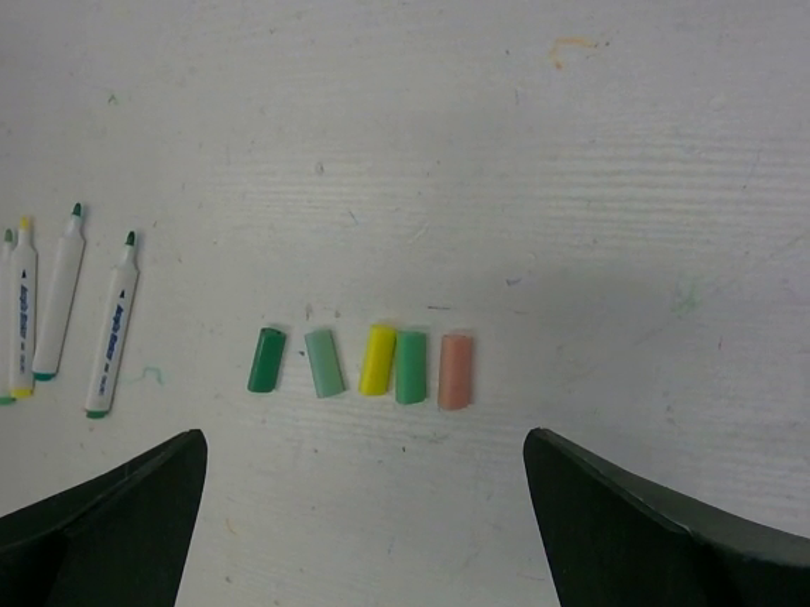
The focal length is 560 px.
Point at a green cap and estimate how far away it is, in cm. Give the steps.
Location: (319, 342)
Edge pixels: (317, 331), (331, 394)
Size in the image = sqrt((331 - 317)**2 + (394 - 331)**2) = 65 px
Actual size ~ 3.0 cm
Distance = focal length * actual size / size in the image = 560 * 3.0 / 65 = 25.8 cm
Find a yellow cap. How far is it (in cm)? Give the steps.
Location: (381, 339)
Edge pixels: (371, 396), (385, 327)
Size in the image = sqrt((385 - 371)**2 + (396 - 327)**2) = 70 px
Actual size ~ 3.1 cm
Distance = focal length * actual size / size in the image = 560 * 3.1 / 70 = 24.8 cm
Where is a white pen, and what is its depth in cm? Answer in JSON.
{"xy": [124, 274], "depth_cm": 29.5}
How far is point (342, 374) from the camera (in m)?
0.260
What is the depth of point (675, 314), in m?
0.200
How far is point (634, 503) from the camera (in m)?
0.092
